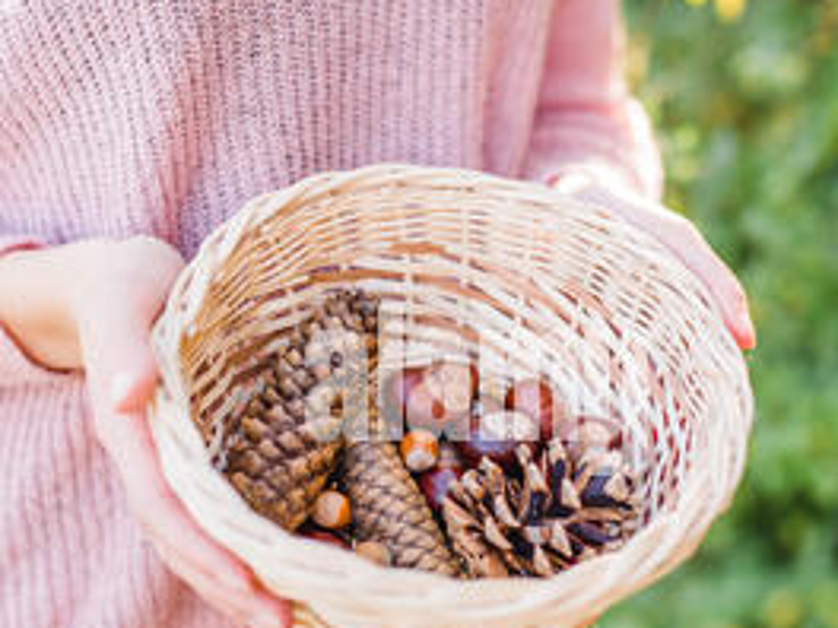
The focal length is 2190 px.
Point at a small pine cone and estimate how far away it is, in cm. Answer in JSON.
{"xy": [303, 410], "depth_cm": 87.5}
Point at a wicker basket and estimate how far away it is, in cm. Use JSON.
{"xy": [449, 306], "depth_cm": 93.6}
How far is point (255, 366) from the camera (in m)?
0.908
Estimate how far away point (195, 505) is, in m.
0.757
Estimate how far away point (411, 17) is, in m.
0.900
